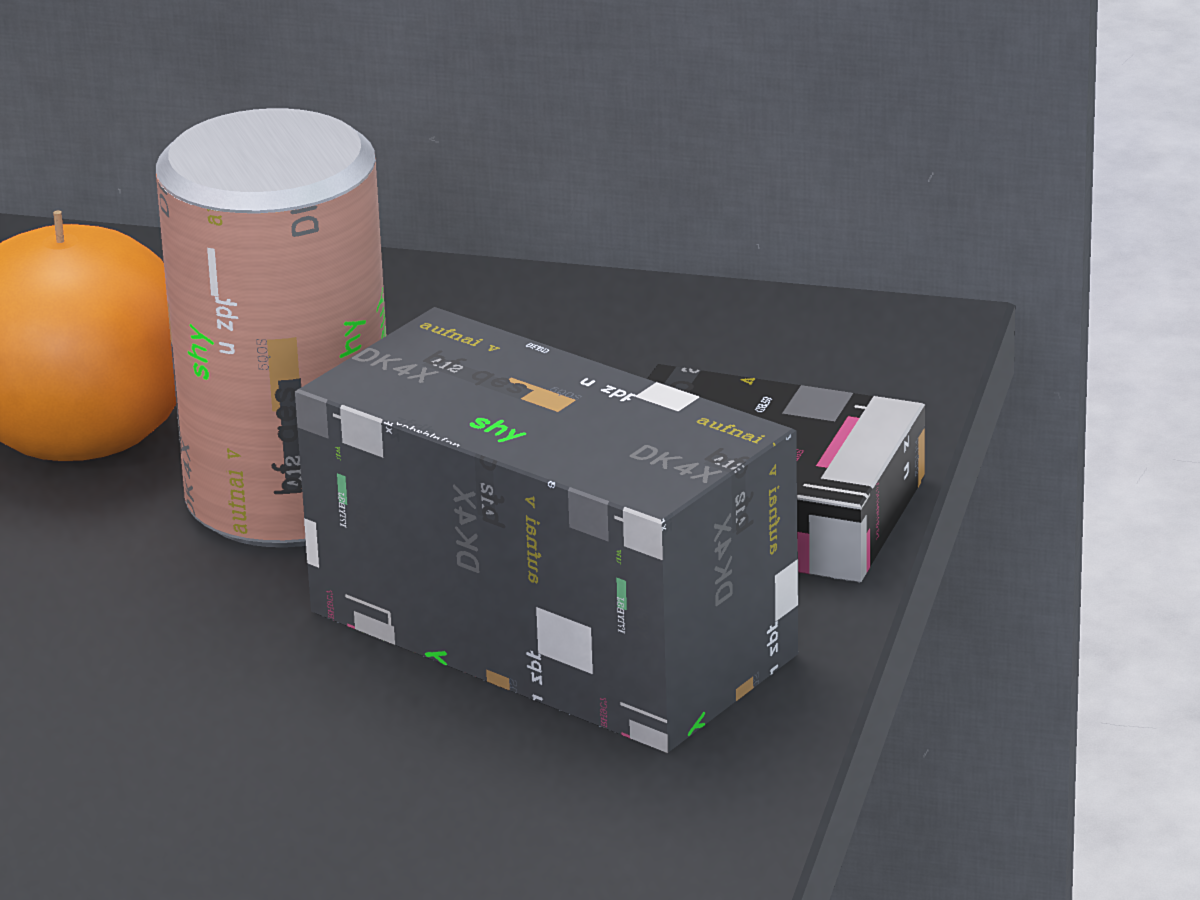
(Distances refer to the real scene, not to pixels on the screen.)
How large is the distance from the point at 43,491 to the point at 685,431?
0.797ft

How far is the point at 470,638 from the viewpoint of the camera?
127.3 centimetres

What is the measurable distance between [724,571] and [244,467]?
17.4 centimetres

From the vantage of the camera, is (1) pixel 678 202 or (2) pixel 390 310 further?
(1) pixel 678 202

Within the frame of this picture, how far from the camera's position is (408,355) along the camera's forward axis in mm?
1292

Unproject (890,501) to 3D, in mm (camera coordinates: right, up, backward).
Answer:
(89, -16, -1338)

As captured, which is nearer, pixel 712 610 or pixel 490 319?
pixel 712 610

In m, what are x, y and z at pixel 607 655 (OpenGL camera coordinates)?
(0.002, -0.058, -1.240)

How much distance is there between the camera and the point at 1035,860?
1.696 metres

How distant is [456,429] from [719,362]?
209 mm

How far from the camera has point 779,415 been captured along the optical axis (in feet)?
4.445

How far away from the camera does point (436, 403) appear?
126.6cm

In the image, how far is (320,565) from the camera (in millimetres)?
1302

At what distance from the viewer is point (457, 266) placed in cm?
151.0

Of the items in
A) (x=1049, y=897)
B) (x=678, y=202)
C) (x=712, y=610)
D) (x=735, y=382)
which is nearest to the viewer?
(x=712, y=610)

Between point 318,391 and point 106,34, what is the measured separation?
0.383 meters

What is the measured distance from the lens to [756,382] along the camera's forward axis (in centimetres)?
137.4
